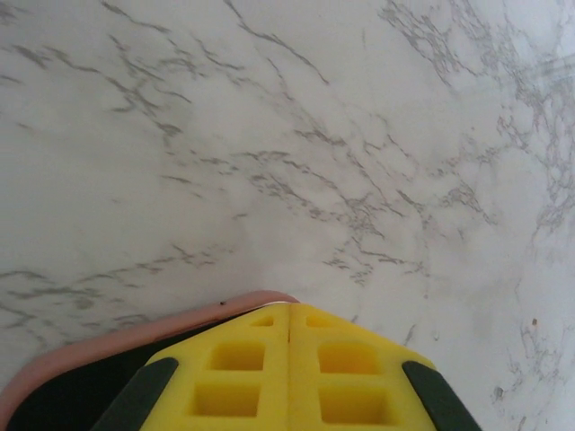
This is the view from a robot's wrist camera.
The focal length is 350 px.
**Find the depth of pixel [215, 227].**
10 cm

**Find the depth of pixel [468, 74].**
19 cm

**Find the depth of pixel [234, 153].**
10 cm

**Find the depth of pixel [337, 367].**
7 cm

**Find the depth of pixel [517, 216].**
23 cm

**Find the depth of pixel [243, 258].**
10 cm

